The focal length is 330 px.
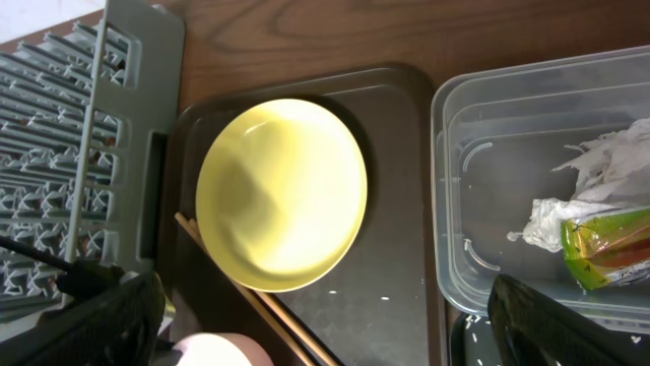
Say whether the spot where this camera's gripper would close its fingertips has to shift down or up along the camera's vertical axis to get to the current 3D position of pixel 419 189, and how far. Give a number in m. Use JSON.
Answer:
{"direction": "up", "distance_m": 0.028}

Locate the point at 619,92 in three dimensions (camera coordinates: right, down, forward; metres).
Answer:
(0.190, -0.057, 0.208)

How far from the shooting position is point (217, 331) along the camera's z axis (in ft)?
1.100

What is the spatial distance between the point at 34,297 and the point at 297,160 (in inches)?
15.90

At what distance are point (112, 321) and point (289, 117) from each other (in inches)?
11.11

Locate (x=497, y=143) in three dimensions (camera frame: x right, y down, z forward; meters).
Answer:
(0.141, -0.030, 0.265)

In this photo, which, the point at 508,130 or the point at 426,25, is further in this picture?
the point at 426,25

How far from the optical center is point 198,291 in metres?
0.353

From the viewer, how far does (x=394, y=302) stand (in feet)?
0.908

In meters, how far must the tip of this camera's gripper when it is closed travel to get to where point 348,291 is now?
0.209

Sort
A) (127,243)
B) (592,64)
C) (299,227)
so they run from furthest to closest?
(127,243), (299,227), (592,64)

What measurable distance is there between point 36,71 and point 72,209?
0.880 ft

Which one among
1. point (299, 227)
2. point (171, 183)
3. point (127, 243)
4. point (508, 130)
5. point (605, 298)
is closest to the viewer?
point (605, 298)

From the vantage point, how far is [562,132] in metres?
0.249

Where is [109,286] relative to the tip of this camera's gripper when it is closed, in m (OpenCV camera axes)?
(-0.144, 0.036, 0.126)

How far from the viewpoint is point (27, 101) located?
1.450 feet

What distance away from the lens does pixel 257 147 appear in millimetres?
353

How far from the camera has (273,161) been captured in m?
0.343

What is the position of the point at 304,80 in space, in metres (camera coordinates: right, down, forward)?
(-0.019, -0.107, 0.352)

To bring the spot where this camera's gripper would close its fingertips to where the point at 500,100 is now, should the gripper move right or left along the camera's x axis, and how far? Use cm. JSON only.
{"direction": "right", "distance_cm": 11.0}

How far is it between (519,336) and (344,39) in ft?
1.052

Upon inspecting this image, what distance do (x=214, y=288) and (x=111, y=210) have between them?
0.433 ft

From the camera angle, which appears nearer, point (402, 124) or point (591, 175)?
point (591, 175)

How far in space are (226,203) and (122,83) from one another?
0.179m

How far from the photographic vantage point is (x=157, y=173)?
38.5cm

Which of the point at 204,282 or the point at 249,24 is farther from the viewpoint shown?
the point at 249,24

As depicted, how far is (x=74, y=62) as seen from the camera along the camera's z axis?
45.5 centimetres
